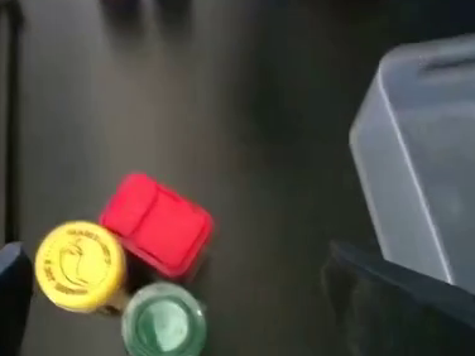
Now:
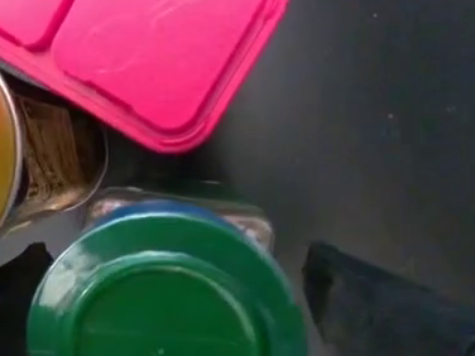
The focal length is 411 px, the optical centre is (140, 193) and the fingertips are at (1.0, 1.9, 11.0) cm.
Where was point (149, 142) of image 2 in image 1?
[165, 271]
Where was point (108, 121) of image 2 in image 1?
[150, 263]
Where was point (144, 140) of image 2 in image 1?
[163, 271]
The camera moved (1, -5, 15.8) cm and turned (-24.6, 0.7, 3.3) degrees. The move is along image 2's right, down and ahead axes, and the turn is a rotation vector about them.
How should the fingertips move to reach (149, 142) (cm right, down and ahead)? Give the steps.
Match in image 1: (165, 271)
Lens distortion: small
Corrected for the turn = (165, 271) rotated by (24.6, -0.7, -3.3) degrees = (159, 90)
Shift in y = 90 − 142 = -52 px
Pixels from centre = 90 − 193 = -103 px
Depth = (focal length × move down − pixels from centre × move ahead) ÷ shift = (411 × (-5) − (-103) × 15.8) ÷ (-52) = (-2055 − (-1627.4)) ÷ (-52) = -427.6 ÷ (-52) = 8.2 cm
Right of the camera = (x − centre x) × depth ÷ focal length = (149 − 140) × 8.2 ÷ 411 = 0.2 cm
Down from the camera = (y − centre y) × depth ÷ focal length = (142 − 193) × 8.2 ÷ 411 = -1.0 cm
From the fingertips = (right, down, depth) − fingertips = (0.2, -1.0, 8.2) − (1.0, 1.9, 11.0) = (-0.8, -2.9, -2.8) cm
If I closed now, would that point be between the fingertips? no
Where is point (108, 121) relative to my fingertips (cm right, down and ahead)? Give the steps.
Match in image 1: (150, 263)
Lens distortion: small
Corrected for the turn = (150, 263) rotated by (24.6, -0.7, -3.3) degrees = (144, 83)
Shift in y = 83 − 121 = -38 px
Pixels from centre = 83 − 193 = -110 px
Depth = (focal length × move down − pixels from centre × move ahead) ÷ shift = (411 × (-5) − (-110) × 15.8) ÷ (-38) = (-2055 − (-1738)) ÷ (-38) = -317 ÷ (-38) = 8.3 cm
Right of the camera = (x − centre x) × depth ÷ focal length = (108 − 140) × 8.3 ÷ 411 = -0.6 cm
Down from the camera = (y − centre y) × depth ÷ focal length = (121 − 193) × 8.3 ÷ 411 = -1.5 cm
From the fingertips = (right, down, depth) − fingertips = (-0.6, -1.5, 8.3) − (1.0, 1.9, 11.0) = (-1.6, -3.4, -2.7) cm
If I closed now, would that point be between the fingertips? no
